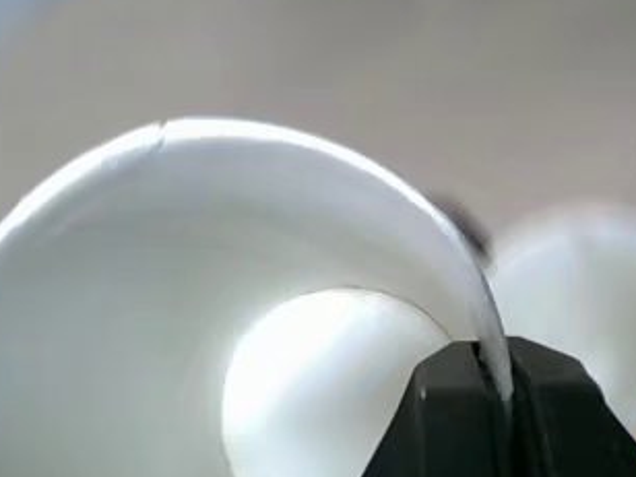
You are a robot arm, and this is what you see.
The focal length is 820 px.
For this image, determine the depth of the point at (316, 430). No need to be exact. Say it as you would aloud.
One hundred forty-five millimetres
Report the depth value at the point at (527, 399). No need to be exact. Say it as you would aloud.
Seventy-four millimetres
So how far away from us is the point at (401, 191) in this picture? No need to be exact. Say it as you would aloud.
Eighty-four millimetres
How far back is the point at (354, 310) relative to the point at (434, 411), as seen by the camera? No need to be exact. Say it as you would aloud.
Seventy-two millimetres
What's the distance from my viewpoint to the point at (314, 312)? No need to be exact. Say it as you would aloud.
One hundred forty-eight millimetres
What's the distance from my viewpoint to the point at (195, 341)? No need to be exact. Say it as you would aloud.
One hundred forty-four millimetres
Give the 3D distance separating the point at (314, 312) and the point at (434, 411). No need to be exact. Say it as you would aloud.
Seventy-five millimetres
